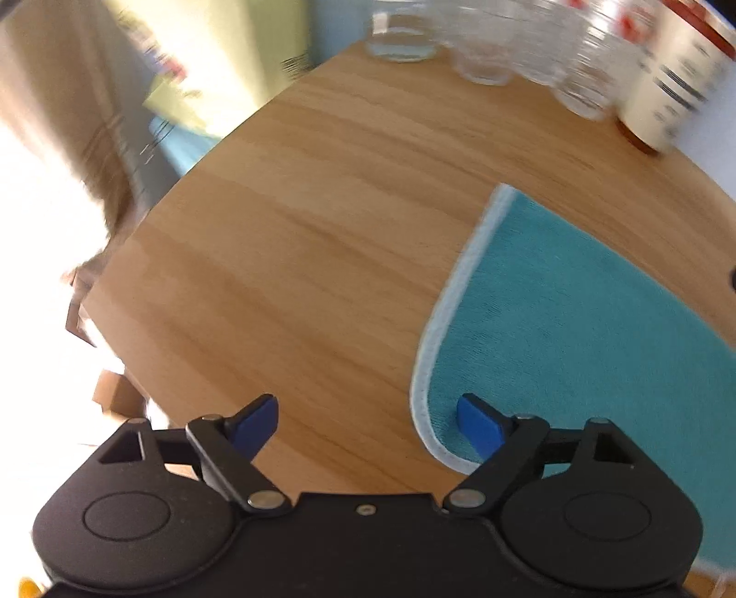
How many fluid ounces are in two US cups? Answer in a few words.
16 fluid ounces
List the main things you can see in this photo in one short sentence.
There is a wooden table with a teal cloth, some clear containers and a white and brown bottle or jar on it, and a black gripper with blue tips in front.
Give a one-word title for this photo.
Tabletop
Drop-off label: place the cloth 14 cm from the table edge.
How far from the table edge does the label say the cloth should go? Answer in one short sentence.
The label says the cloth should go 14 cm from the table edge.
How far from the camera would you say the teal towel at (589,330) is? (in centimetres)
approx. 18.2 cm
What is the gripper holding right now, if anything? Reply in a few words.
Nothing, it's open and empty
